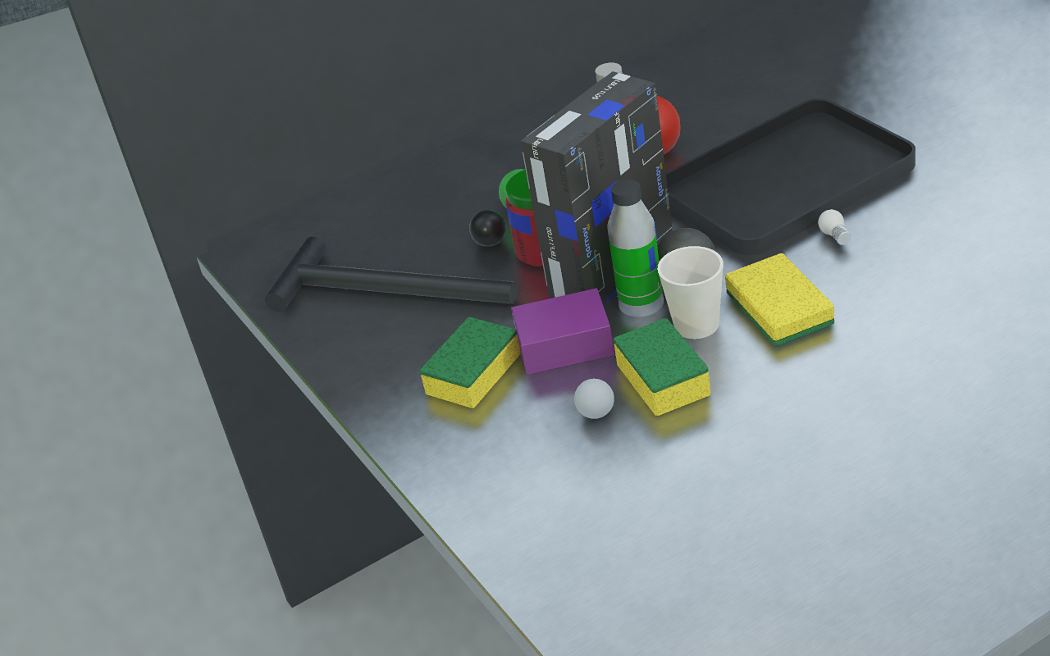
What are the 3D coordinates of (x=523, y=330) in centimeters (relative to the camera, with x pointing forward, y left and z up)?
(163.2, 0.1, -0.2)

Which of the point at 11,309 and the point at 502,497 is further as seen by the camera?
the point at 11,309

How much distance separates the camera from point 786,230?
174.3cm

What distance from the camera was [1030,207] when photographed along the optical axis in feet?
5.67

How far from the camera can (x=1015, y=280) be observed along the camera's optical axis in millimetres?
1635

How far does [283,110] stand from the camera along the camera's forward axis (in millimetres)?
2050

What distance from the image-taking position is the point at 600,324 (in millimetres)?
1620

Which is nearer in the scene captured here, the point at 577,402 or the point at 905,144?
the point at 577,402

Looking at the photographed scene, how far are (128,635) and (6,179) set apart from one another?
1584mm

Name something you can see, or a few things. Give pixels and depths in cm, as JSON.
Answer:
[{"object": "sponge", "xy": [779, 299], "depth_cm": 163.0}, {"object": "tray", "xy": [787, 175], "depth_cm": 184.6}]

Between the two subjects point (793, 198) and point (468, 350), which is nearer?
point (468, 350)

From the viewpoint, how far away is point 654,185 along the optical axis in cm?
171.0

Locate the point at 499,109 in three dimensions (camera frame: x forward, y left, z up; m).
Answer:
(2.237, 0.036, 0.312)

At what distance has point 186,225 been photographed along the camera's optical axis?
2.06 metres

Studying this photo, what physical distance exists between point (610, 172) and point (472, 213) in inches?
11.58

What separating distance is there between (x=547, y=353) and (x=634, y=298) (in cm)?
11.9

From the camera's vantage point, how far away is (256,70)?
2001mm

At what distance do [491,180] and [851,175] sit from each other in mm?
437
